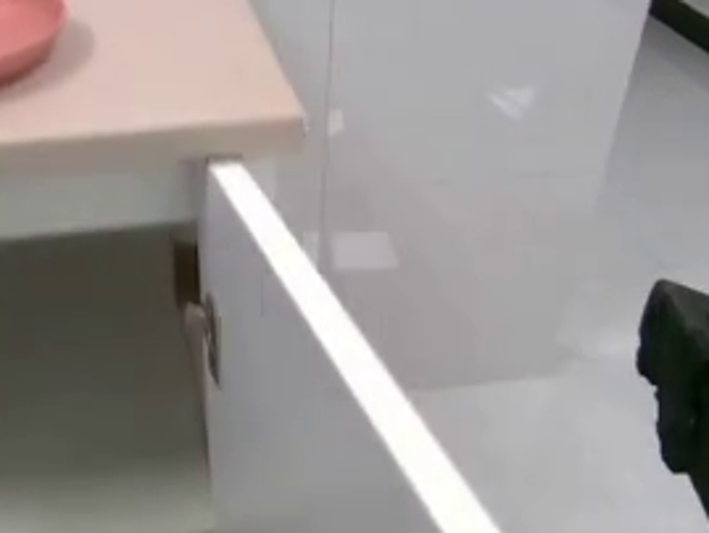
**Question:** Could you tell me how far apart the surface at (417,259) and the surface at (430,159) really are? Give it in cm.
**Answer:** 16.1 cm

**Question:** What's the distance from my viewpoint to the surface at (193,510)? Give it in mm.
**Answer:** 641 mm

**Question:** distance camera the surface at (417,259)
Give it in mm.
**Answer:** 1250 mm

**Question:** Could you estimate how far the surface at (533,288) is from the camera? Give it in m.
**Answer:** 1.340 m

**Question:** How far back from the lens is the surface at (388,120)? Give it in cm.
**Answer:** 110.6 cm

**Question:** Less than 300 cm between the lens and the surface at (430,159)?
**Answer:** yes

